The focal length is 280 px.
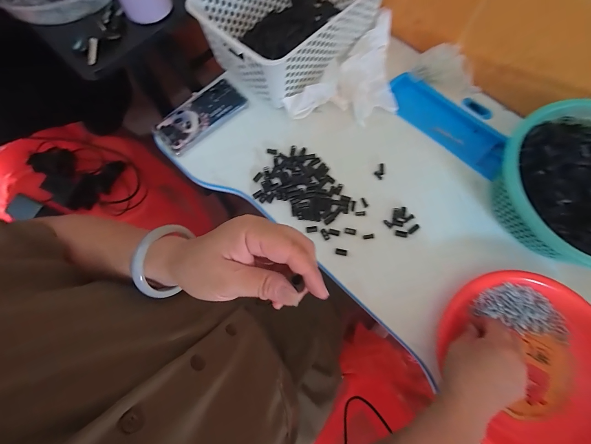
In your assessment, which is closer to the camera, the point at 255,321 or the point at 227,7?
the point at 255,321

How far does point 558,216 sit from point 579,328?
158 mm

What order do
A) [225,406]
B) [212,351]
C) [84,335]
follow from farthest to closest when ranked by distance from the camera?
[212,351] → [225,406] → [84,335]

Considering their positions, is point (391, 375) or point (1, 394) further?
point (391, 375)

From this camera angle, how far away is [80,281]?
26.8 centimetres

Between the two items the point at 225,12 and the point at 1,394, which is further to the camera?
the point at 225,12

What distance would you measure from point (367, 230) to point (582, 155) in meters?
0.325

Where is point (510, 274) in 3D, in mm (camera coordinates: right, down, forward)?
(305, 75, 396)

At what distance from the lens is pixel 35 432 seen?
156 millimetres

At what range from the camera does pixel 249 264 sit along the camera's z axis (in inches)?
8.33

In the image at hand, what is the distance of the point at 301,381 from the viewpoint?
42.6 cm

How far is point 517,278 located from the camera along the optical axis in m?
0.397

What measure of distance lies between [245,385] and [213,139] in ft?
1.293

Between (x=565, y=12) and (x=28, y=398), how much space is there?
70.4 cm

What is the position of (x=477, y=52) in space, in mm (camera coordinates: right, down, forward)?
(315, -294, 482)

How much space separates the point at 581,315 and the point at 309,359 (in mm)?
385

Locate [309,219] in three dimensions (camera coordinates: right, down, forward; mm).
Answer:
(22, -4, 441)

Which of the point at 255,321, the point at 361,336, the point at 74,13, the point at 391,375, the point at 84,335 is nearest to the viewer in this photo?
the point at 84,335

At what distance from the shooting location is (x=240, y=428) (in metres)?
0.241

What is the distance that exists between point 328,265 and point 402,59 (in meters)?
0.437

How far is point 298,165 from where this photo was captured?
0.471m

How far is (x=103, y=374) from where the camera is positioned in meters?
0.197

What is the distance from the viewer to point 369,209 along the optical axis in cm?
44.6
